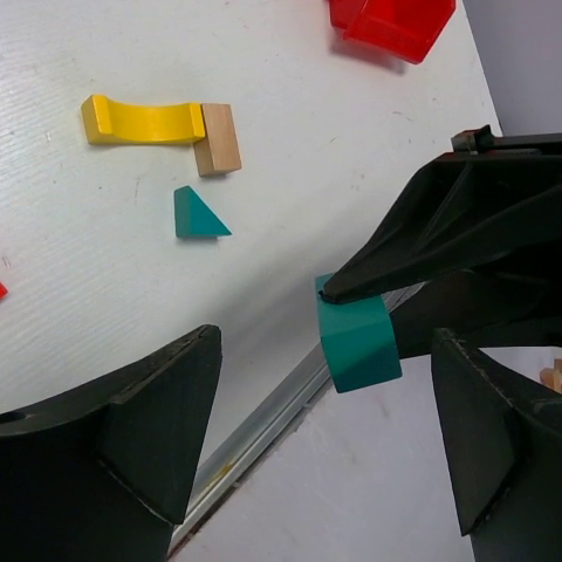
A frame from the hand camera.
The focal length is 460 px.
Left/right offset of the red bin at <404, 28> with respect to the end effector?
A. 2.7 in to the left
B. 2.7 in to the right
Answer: B.
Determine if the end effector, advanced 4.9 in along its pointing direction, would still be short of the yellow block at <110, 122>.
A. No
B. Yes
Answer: B.
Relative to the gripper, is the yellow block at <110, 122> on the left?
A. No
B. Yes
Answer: B.
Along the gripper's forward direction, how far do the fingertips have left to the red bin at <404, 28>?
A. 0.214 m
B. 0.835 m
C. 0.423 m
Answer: C.
